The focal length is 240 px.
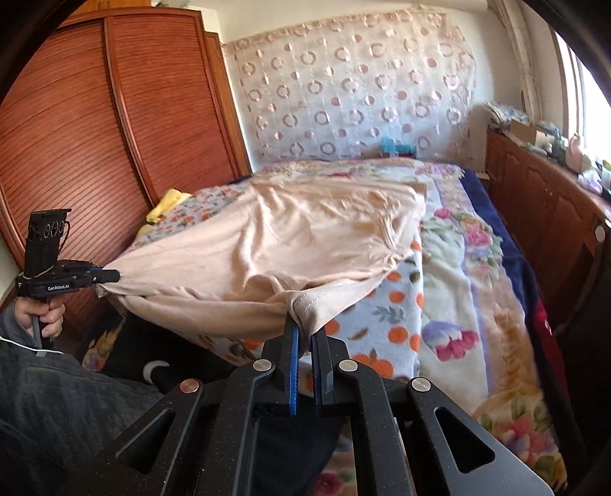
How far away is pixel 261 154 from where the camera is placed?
2.462 metres

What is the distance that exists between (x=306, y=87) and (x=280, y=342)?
2.374 metres

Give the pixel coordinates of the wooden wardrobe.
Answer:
[96,134]

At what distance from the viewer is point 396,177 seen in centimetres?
120.8

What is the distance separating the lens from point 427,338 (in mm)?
463

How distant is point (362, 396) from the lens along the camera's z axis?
0.061m

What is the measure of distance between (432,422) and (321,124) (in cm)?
239.4

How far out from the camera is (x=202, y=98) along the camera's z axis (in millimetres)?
1126

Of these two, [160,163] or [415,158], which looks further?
[415,158]

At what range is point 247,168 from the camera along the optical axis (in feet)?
8.474

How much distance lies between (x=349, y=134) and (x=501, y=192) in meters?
1.479

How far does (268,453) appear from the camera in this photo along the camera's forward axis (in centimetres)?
22.0

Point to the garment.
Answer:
(306,233)

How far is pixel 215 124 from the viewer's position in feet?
4.248

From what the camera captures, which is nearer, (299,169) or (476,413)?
(476,413)

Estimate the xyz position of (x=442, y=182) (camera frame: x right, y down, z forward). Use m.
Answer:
(0.770, -0.429, 1.107)

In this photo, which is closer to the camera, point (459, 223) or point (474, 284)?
point (474, 284)

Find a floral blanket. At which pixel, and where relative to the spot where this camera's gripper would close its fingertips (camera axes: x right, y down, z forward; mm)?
[477,275], offset (525, 12, 447)

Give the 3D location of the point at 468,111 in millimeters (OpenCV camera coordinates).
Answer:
(1446, -1301, 1388)

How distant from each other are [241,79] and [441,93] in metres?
1.956
